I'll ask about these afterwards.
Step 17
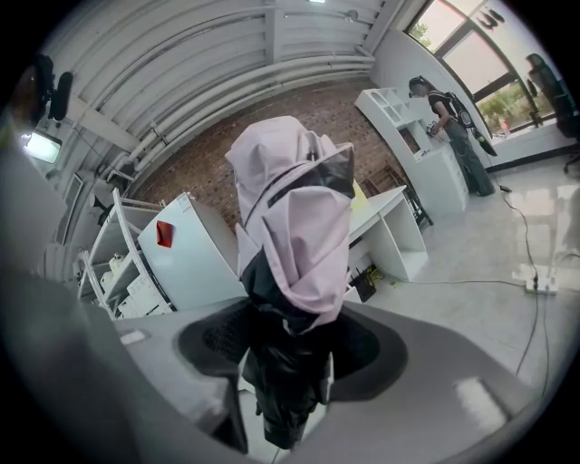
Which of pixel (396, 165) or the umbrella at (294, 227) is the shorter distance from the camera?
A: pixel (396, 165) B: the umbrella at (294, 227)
B
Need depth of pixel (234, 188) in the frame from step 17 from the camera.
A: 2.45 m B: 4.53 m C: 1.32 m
C
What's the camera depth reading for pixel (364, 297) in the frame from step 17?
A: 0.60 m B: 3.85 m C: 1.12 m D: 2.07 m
C
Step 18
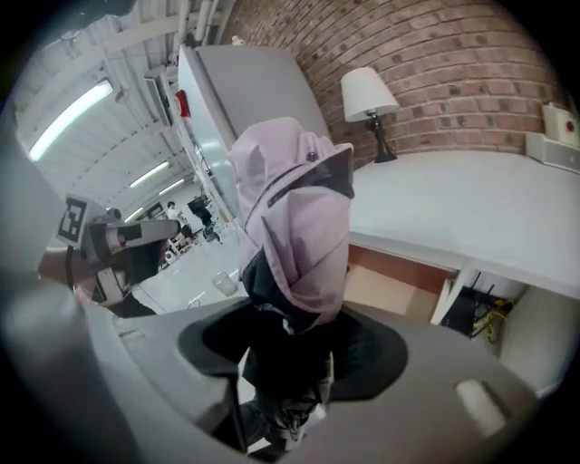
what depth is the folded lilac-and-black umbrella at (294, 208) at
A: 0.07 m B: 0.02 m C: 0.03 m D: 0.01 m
A
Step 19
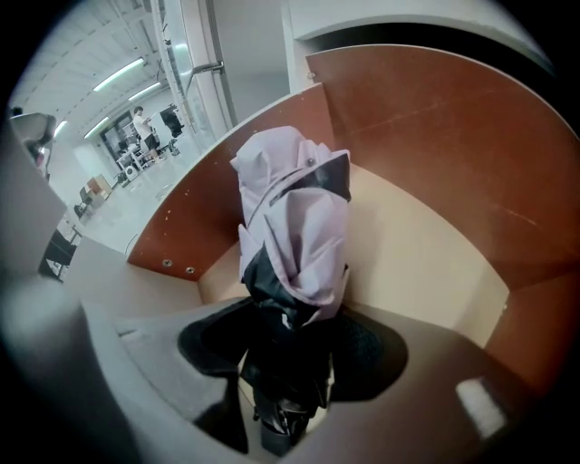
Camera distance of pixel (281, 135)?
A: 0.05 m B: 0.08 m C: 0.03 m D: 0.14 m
B
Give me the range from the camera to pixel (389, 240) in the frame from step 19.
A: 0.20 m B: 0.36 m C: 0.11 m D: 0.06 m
C
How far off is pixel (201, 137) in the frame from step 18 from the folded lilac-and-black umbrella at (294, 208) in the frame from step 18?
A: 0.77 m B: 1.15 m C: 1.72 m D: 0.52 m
A
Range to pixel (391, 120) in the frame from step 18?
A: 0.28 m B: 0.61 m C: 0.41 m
C
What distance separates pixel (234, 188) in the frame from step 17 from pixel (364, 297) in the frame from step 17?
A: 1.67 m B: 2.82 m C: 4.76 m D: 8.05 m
A
